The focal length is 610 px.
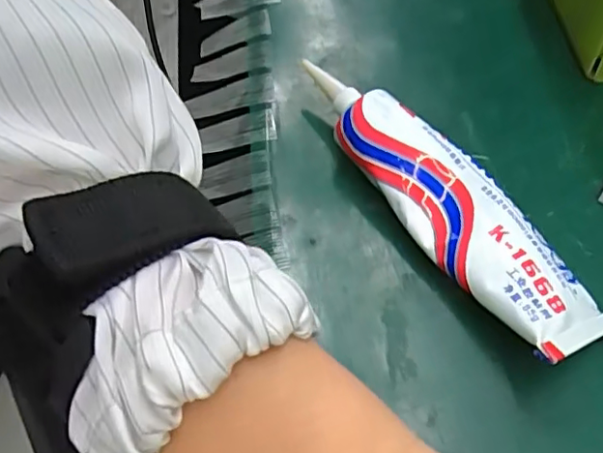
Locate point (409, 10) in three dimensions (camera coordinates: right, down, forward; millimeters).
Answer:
(60, -120, 335)

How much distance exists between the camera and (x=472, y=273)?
0.745 feet

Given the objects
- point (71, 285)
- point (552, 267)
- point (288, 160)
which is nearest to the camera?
point (71, 285)

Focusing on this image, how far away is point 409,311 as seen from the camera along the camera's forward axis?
0.796ft

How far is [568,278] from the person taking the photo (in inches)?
8.98

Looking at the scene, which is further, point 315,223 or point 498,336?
point 315,223

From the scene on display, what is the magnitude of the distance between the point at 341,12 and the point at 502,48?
9.0cm

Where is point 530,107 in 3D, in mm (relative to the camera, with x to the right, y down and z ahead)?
(116, -60, 303)

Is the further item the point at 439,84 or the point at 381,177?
the point at 439,84

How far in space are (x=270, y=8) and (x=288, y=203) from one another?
0.442 ft

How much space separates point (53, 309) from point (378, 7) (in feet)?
0.880

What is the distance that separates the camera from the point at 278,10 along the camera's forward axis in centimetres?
34.0

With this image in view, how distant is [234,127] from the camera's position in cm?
30.2

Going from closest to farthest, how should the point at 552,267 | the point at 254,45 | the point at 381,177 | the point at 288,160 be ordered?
the point at 552,267 < the point at 381,177 < the point at 288,160 < the point at 254,45

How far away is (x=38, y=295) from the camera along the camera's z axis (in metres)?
0.135

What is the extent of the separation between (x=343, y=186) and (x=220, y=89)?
89 millimetres

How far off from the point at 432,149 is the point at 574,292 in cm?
8.0

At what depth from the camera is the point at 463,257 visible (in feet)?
0.766

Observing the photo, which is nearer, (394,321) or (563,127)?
(394,321)

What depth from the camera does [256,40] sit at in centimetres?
33.8

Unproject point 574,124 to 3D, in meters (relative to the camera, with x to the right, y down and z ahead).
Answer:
(0.134, -0.050, 0.293)

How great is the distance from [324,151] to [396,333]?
0.104 metres

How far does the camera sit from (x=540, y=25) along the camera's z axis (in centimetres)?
33.7
